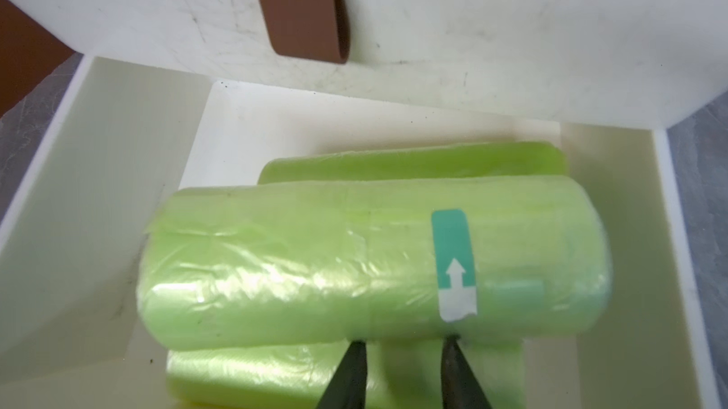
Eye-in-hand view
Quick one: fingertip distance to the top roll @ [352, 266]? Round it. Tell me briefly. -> About 3cm straight-line.
